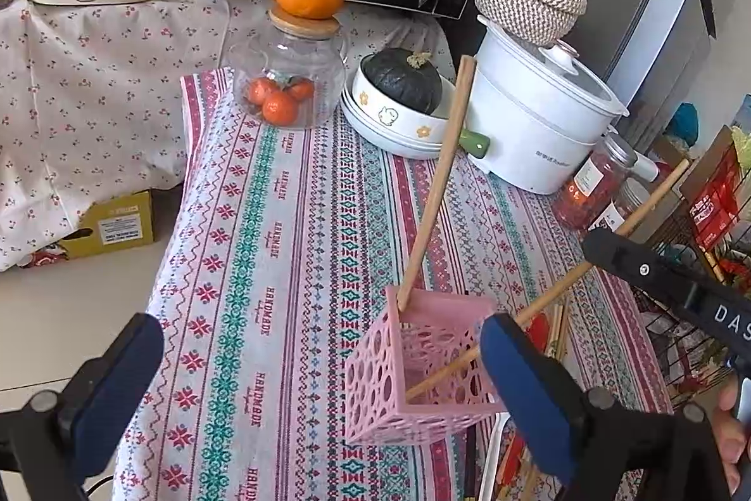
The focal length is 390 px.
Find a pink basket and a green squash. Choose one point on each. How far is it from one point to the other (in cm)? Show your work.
Pink basket: pixel (370, 389), depth ~ 20.6 cm
Green squash: pixel (402, 73), depth ~ 42.1 cm
Difference in the image plane ~ 26.5 cm
Depth difference = 42.1 - 20.6 = 21.5 cm
Straight-line distance = sqrt(difference in the image plane**2 + depth difference**2) = sqrt(26.5**2 + 21.5**2) = 34.1 cm
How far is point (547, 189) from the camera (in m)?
0.482
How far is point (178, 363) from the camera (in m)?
0.241
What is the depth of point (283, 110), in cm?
44.3
